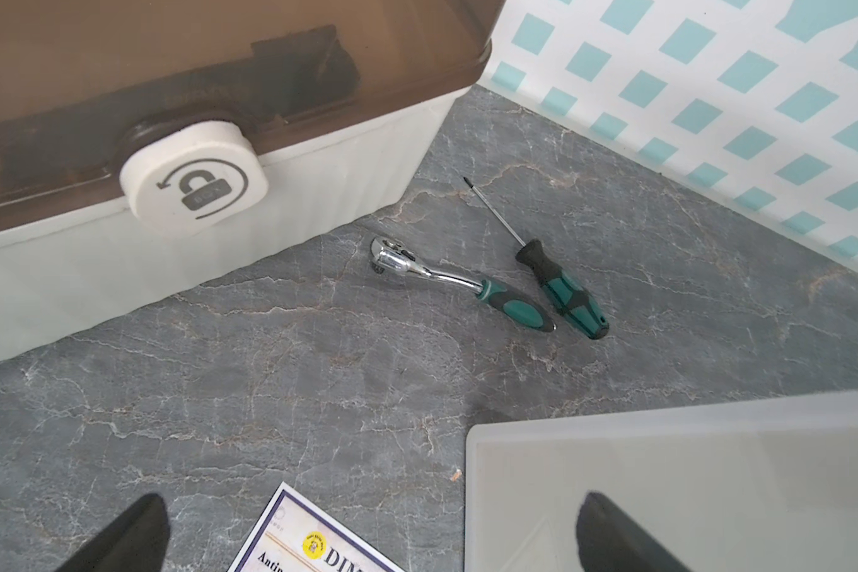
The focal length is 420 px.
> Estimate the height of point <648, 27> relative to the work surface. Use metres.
About 0.084 metres.
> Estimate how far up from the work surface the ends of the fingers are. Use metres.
About 0.179 metres.
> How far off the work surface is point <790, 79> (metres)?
About 0.096 metres.
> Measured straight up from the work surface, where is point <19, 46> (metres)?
About 0.190 metres.
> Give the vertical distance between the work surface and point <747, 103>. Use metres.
About 0.066 metres.
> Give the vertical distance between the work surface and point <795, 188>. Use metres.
About 0.018 metres.
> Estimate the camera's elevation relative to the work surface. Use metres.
About 0.284 metres.
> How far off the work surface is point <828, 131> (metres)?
About 0.075 metres.
